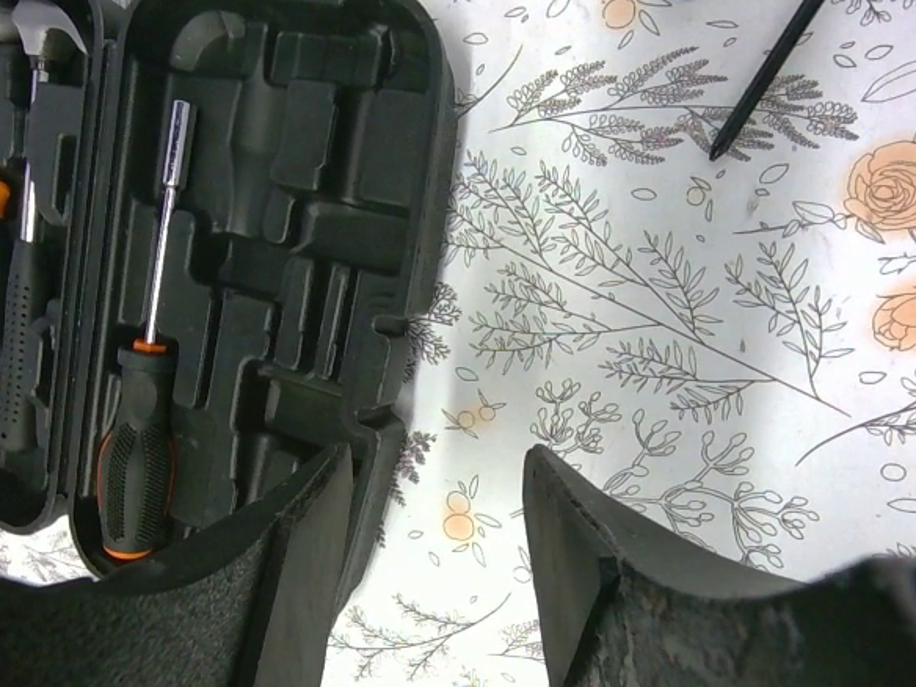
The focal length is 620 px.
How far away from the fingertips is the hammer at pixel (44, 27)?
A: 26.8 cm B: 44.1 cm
A
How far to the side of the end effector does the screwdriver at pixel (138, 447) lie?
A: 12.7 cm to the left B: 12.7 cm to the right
A
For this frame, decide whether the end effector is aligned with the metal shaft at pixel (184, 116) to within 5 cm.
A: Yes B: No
B
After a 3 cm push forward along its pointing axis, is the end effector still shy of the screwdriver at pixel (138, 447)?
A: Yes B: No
A
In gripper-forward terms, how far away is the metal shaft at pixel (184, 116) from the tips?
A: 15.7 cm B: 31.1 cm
A
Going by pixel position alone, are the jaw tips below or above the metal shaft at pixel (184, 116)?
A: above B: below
B
